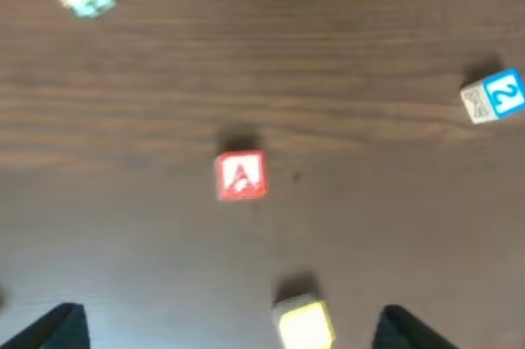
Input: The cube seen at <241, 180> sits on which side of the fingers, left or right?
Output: right
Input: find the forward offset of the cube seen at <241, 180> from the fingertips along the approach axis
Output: 216 millimetres
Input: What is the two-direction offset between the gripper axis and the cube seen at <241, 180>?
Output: 10 millimetres to the right, 86 millimetres down
